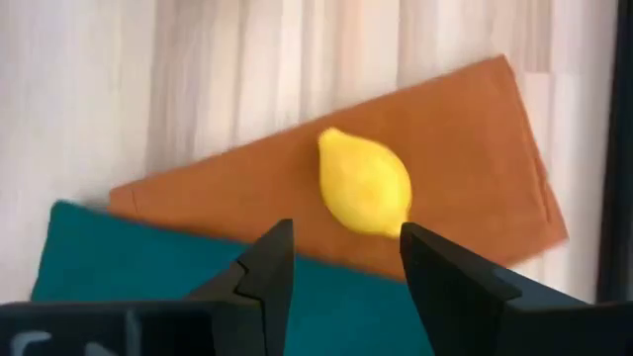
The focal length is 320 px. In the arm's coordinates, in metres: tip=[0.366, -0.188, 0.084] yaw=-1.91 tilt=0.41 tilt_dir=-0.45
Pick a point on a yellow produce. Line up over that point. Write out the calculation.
Yellow produce: pixel (366, 183)
Going straight down, the gripper lands at: (326, 220)
Gap right in the picture ≈ 0.017 m
Gap up in the picture ≈ 0.020 m
Picture right, in the arm's axes = (cos(yaw), sin(yaw)) = (cos(-1.91), sin(-1.91)) = (-0.333, -0.943)
Picture up, in the arm's axes = (-sin(yaw), cos(yaw)) = (0.943, -0.333)
Move = gap right × picture right + gap up × picture up = 0.017 × (-0.333, -0.943) + 0.020 × (0.943, -0.333) = (0.013, -0.023) m
Goal = tip + move = (0.366, -0.188) + (0.013, -0.023) = (0.379, -0.211) m
Distance to move = √(0.013² + (-0.023)²) = 0.026 m
Already lined up (within 0.02 m)? 0.026 ≥ 0.02, so no
